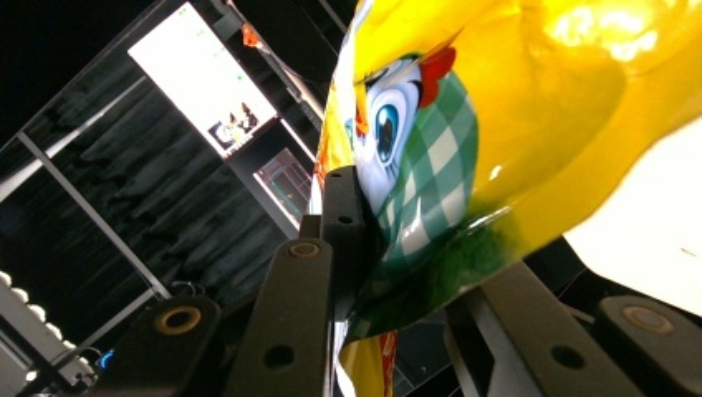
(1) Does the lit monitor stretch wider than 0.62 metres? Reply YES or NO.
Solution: NO
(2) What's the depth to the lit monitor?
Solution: About 2.05 metres from the camera.
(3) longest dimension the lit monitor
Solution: It's about 0.83 metres long.
